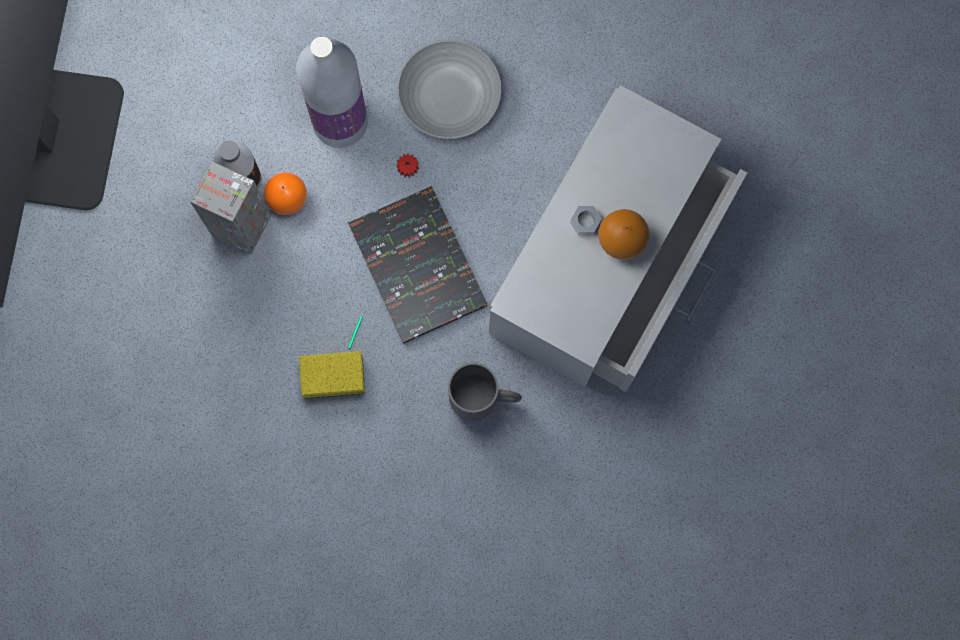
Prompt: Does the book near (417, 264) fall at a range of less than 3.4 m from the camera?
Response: Yes

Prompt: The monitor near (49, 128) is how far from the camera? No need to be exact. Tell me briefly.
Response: 2.4 m or so.

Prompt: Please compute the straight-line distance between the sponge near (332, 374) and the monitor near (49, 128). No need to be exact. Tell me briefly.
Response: 0.6 m

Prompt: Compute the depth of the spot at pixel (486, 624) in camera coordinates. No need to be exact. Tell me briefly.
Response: The spot at pixel (486, 624) sits about 2.3 m away.

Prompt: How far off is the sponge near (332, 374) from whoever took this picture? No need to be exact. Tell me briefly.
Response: The camera is 2.3 m from the sponge near (332, 374).

